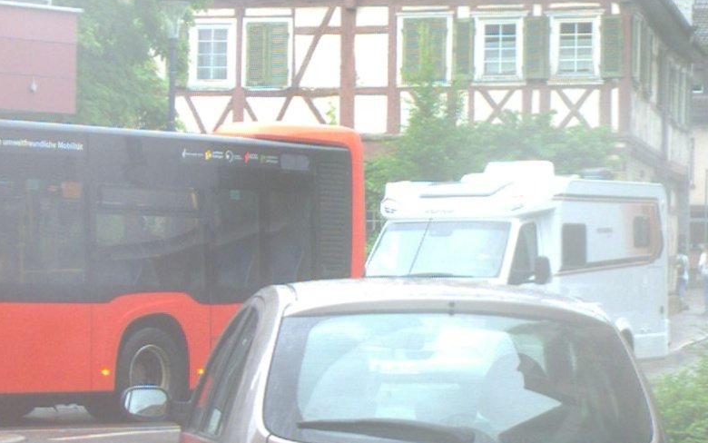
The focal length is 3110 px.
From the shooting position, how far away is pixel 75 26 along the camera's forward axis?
3681 cm

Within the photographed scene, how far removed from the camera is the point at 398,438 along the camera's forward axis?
8862 mm

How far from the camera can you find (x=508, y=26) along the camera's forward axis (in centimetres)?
5973

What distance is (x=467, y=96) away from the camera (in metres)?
56.0

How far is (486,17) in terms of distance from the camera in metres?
59.8

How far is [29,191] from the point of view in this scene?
32195mm

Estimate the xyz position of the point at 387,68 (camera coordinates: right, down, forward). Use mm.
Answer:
(644, -2931, 60421)

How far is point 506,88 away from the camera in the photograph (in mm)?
59546

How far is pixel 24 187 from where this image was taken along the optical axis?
1258 inches

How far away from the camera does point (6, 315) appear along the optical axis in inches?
1121
